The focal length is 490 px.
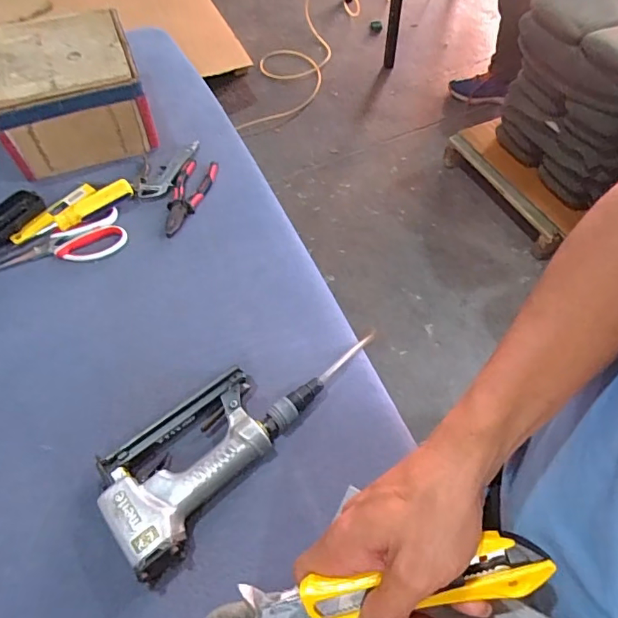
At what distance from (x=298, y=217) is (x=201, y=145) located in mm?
922

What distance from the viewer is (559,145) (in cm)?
146.0

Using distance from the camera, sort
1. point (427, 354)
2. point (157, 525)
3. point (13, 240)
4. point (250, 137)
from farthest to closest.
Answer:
1. point (250, 137)
2. point (427, 354)
3. point (13, 240)
4. point (157, 525)

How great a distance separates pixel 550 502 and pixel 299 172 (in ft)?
5.493

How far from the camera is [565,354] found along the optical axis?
0.929 ft

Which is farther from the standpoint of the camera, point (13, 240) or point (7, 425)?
point (13, 240)

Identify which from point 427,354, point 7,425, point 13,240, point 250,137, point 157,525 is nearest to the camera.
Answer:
point 157,525

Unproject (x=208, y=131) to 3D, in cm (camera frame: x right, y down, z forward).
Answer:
(-16.9, -30.0, 81.4)

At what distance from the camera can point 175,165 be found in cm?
75.7

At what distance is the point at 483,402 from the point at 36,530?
46.0cm

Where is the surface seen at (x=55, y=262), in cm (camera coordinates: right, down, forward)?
(-34.6, -6.4, 66.8)

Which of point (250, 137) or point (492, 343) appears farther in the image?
point (250, 137)

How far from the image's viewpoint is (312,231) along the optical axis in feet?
5.514

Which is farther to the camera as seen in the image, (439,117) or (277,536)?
(439,117)

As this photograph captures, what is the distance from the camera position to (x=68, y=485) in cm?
52.0

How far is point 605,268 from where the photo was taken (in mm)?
288

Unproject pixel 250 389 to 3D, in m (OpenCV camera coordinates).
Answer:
(-0.067, 0.094, 0.574)

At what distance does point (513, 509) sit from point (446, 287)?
126.1 cm

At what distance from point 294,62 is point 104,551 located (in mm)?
2275

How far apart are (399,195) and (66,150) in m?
1.263

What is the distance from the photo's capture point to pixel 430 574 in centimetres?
25.0

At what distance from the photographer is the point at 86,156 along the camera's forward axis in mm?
762

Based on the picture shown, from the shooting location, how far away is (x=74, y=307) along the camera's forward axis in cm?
63.4
